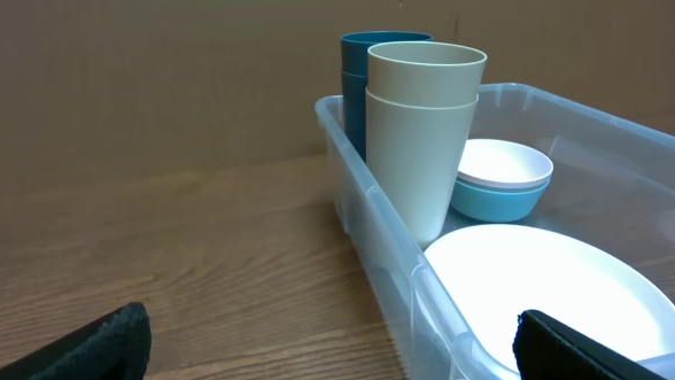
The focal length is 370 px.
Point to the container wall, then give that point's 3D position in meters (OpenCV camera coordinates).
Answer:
(381,212), at (0.028, 0.015, 0.238)

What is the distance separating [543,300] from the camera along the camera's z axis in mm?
303

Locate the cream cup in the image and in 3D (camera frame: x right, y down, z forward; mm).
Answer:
(424, 132), at (65, -43, 281)

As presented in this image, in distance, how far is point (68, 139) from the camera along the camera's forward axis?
20.87 inches

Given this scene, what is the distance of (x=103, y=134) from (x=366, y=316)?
0.466m

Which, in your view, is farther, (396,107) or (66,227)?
(66,227)

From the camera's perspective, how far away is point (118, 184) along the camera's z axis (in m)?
0.558

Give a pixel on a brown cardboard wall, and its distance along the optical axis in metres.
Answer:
(149, 76), 0.520 metres

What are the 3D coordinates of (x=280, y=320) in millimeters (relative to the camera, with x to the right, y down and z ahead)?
(-49, 113, 321)

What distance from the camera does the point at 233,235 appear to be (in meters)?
0.435

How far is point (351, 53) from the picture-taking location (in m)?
0.353

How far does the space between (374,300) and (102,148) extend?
0.464 m

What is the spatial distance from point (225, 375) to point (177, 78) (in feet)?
1.374

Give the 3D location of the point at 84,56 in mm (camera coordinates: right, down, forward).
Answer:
(-336, -177, 489)

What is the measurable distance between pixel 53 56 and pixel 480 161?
0.558 meters

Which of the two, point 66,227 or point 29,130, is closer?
point 66,227

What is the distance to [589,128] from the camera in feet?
1.271

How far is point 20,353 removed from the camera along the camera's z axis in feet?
0.971

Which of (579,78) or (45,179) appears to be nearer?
(45,179)

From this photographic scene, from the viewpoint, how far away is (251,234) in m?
0.434
